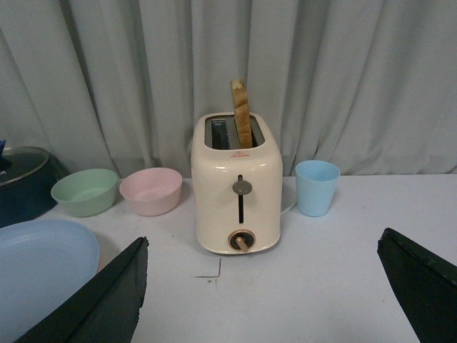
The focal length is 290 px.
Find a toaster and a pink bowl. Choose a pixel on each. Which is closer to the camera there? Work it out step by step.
Toaster: pixel (237, 181), depth ~ 35.7 cm
Pink bowl: pixel (151, 191), depth ~ 58.9 cm
Compare the depths: 35.7 < 58.9
Closer to the camera: toaster
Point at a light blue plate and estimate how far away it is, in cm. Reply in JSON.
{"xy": [50, 257], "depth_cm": 43.2}
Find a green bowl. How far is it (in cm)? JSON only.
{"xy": [89, 185], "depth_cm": 58.9}
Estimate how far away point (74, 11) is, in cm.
45.3
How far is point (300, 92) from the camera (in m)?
0.525
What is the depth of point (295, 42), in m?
0.477
